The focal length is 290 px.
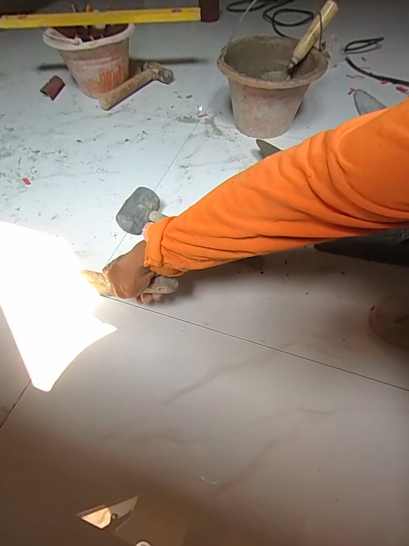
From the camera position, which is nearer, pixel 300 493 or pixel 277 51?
pixel 300 493

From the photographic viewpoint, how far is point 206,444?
38.3cm

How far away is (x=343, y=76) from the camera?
3.307 ft

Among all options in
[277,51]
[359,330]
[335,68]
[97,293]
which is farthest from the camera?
[335,68]

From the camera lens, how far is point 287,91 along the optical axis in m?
0.65

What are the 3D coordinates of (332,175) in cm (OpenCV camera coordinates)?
(9.5, -7.2, 21.3)

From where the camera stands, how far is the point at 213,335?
18.50 inches

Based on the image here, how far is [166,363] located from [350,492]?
0.939 ft

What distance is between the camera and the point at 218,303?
50.0cm

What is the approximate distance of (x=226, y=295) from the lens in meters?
0.51

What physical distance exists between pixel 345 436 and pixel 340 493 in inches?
2.53

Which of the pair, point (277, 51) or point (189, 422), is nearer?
point (189, 422)

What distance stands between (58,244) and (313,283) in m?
0.51

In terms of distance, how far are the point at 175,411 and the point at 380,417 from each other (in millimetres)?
282

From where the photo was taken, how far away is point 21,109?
3.165ft

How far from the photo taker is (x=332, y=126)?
88.1cm

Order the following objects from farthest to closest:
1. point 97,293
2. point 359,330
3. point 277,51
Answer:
point 277,51 > point 97,293 > point 359,330

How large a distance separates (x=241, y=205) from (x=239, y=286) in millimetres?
268

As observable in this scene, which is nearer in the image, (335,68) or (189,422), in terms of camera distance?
(189,422)

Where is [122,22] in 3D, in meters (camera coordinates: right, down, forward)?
(-0.255, -0.773, 0.888)

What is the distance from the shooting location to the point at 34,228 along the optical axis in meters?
0.62

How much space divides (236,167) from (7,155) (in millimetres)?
633

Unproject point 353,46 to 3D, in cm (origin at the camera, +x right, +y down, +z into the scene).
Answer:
(58.1, -88.1, 111.5)
